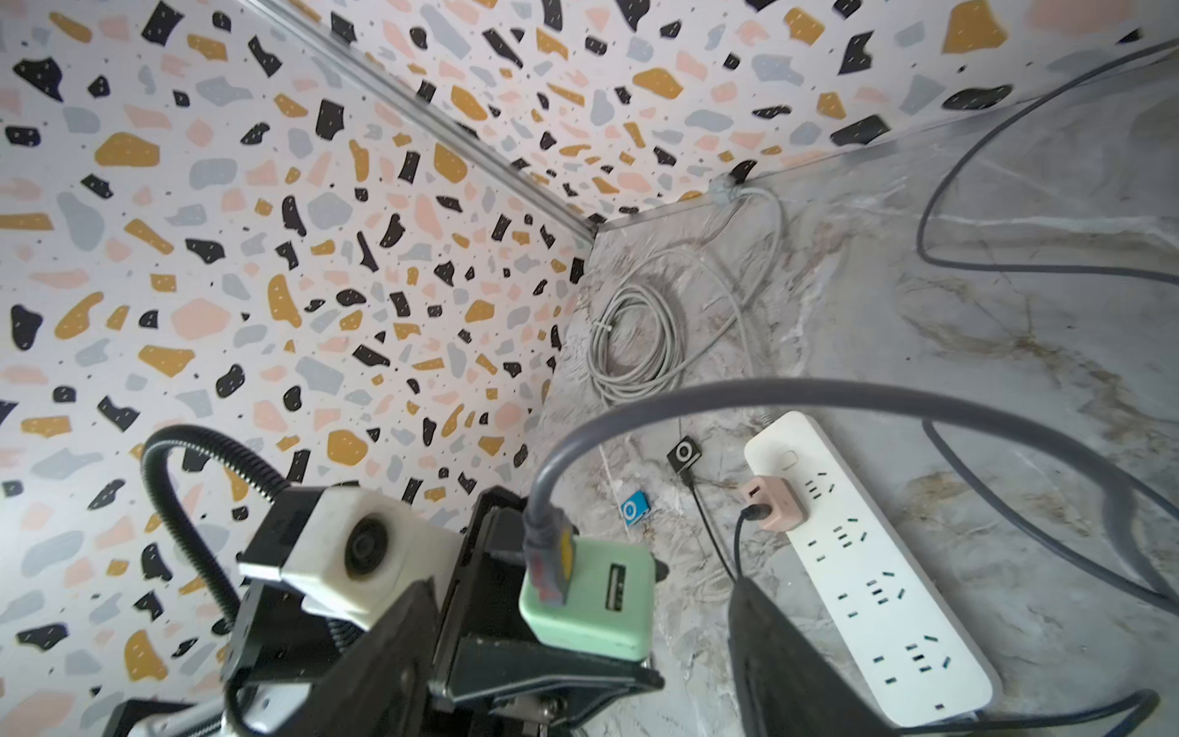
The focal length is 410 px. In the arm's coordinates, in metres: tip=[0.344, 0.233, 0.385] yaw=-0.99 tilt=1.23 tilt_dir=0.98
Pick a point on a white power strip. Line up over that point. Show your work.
White power strip: at (927, 671)
Going straight down, the gripper lands at: (950, 644)
Gap right in the picture ≈ -0.019 m
Gap up in the picture ≈ -0.014 m
Picture right, in the arm's axes = (cos(yaw), sin(yaw)) = (cos(-0.99), sin(-0.99)) = (0.549, -0.836)
Picture up, in the arm's axes = (-sin(yaw), cos(yaw)) = (0.836, 0.549)
Move = gap right × picture right + gap up × picture up = -0.019 × (0.549, -0.836) + (-0.014) × (0.836, 0.549) = (-0.022, 0.008) m
Target = tip + move = (0.344, 0.233) + (-0.022, 0.008) = (0.322, 0.241) m
Length of the move = √((-0.022)² + 0.008²) = 0.023 m
Lined up to begin with (within 0.02 m)? 0.023 ≥ 0.02, so no
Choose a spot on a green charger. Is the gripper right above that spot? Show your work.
Green charger: at (603, 623)
Going straight down, the gripper lands at: (950, 644)
Gap right in the picture ≈ -0.013 m
Gap up in the picture ≈ -0.002 m
Picture right, in the arm's axes = (cos(yaw), sin(yaw)) = (cos(-0.99), sin(-0.99)) = (0.549, -0.836)
Picture up, in the arm's axes = (-sin(yaw), cos(yaw)) = (0.836, 0.549)
Move = gap right × picture right + gap up × picture up = -0.013 × (0.549, -0.836) + (-0.002) × (0.836, 0.549) = (-0.009, 0.010) m
Target = tip + move = (0.344, 0.233) + (-0.009, 0.010) = (0.335, 0.243) m
Length of the move = √((-0.009)² + 0.010²) = 0.013 m
Lined up (within 0.02 m)? 0.013 < 0.02, so yes
